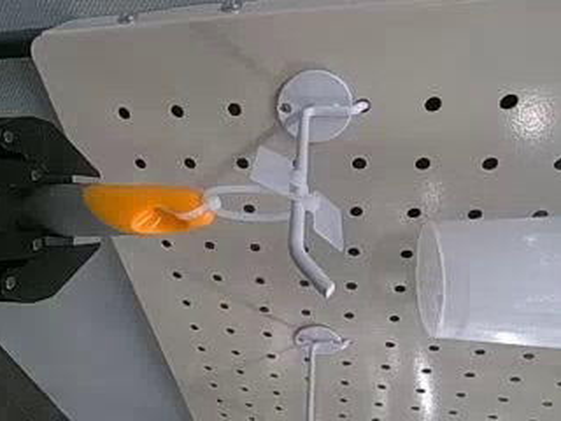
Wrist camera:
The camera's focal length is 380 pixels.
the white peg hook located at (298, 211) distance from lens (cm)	11
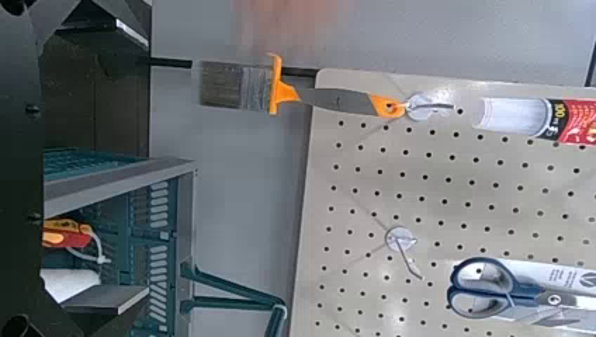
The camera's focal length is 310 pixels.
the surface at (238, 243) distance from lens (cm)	48
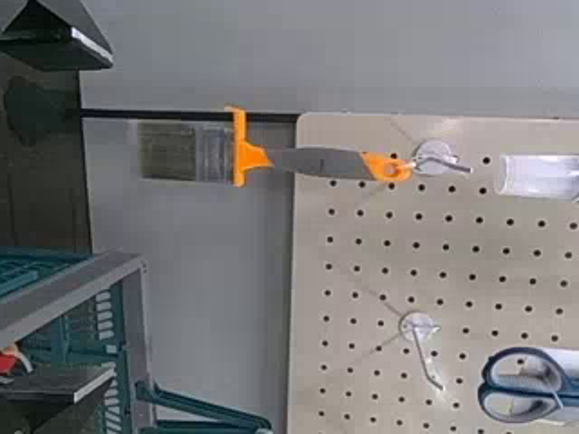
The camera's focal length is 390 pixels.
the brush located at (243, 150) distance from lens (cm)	33
